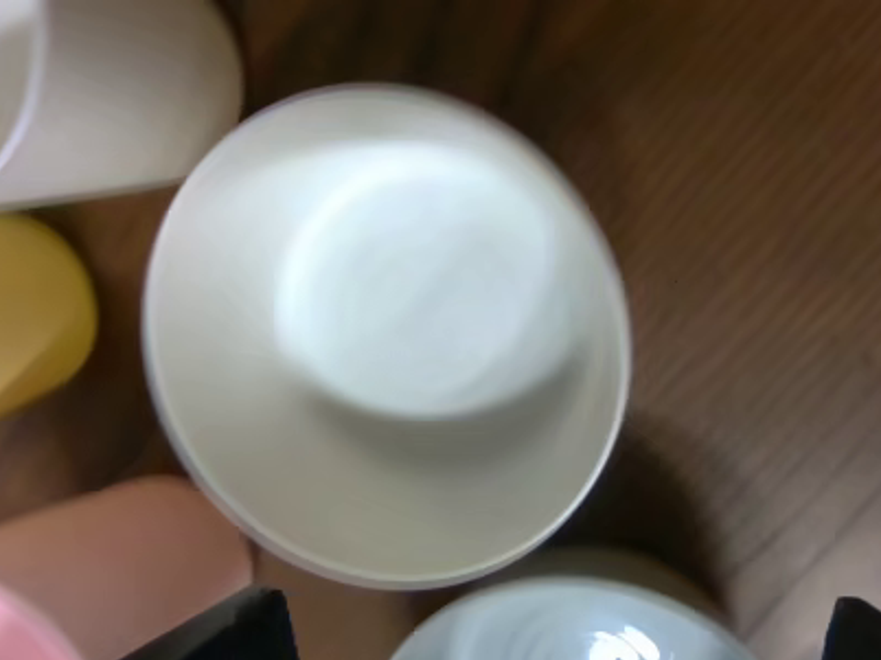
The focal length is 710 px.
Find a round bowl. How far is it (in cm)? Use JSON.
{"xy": [402, 485], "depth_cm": 21.9}
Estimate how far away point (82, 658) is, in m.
0.160
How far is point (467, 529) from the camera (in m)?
0.196
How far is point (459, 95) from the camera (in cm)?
19.4
